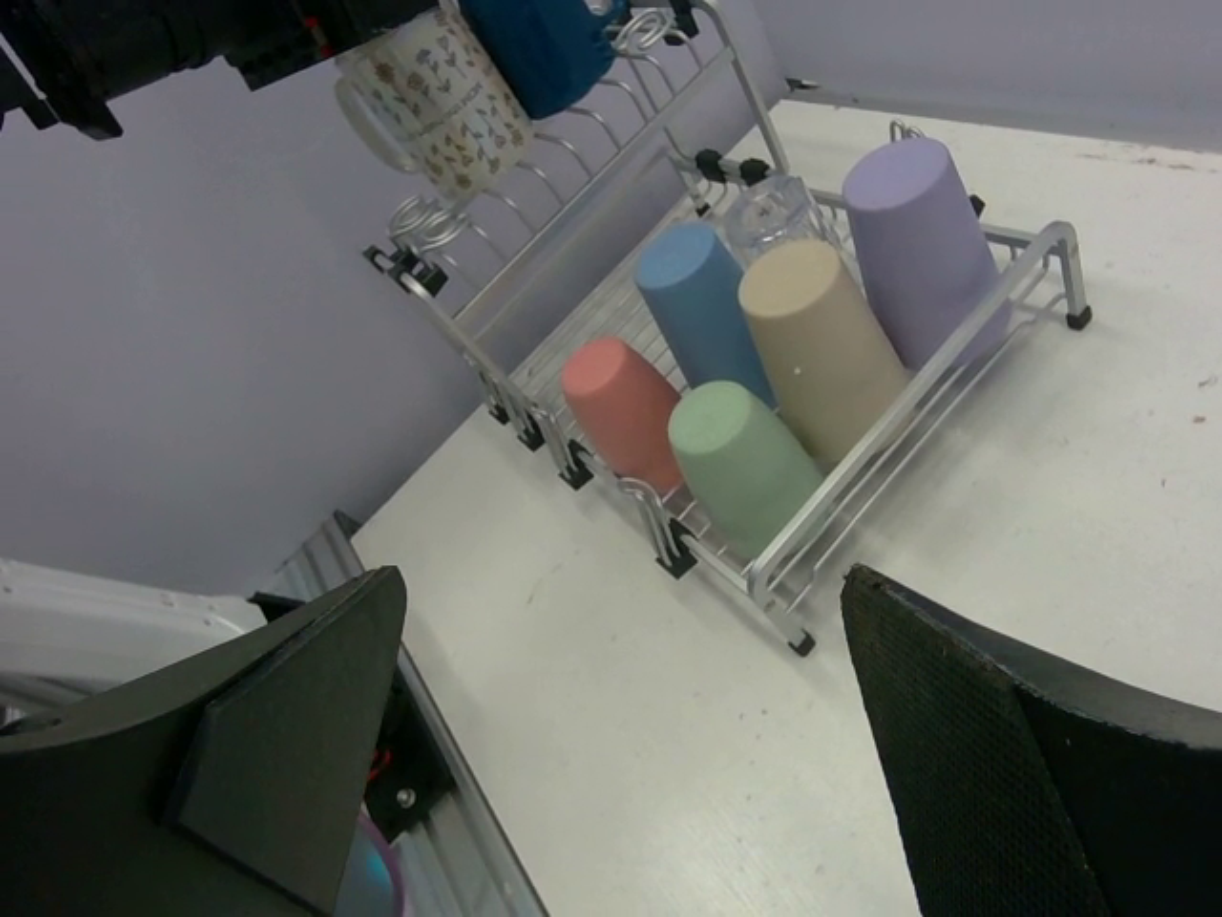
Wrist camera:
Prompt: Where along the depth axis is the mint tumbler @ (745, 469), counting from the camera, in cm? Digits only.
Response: 41.8

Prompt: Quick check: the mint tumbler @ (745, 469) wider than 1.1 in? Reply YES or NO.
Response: YES.

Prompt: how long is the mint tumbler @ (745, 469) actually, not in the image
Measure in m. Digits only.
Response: 0.094

